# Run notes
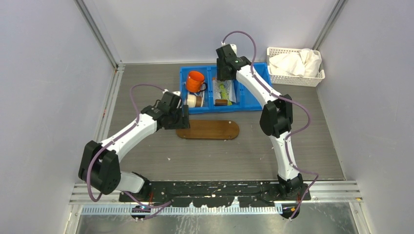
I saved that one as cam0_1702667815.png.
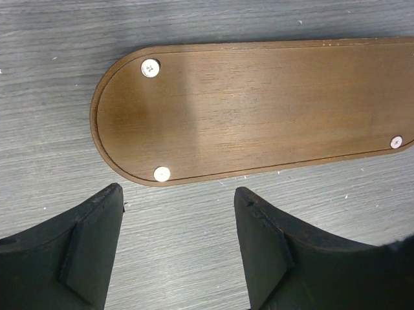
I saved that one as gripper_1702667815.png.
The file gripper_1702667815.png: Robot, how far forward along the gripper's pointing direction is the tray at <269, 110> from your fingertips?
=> Approx. 8.1 cm.
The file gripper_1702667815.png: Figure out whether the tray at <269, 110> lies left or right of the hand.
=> Right.
